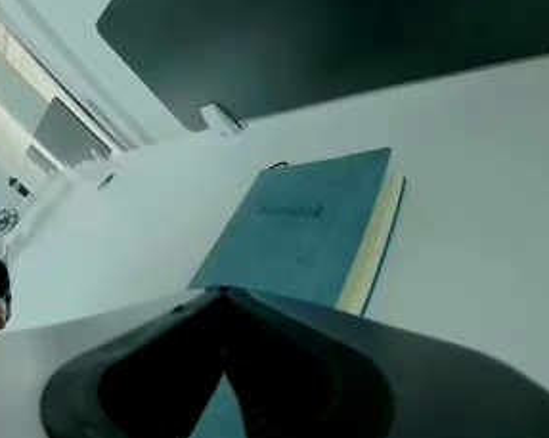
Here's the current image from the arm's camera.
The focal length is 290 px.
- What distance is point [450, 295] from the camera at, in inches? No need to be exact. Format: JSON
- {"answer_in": 6}
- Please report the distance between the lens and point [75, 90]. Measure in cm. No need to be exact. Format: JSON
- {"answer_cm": 65}
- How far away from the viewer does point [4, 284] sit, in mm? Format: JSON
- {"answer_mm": 139}
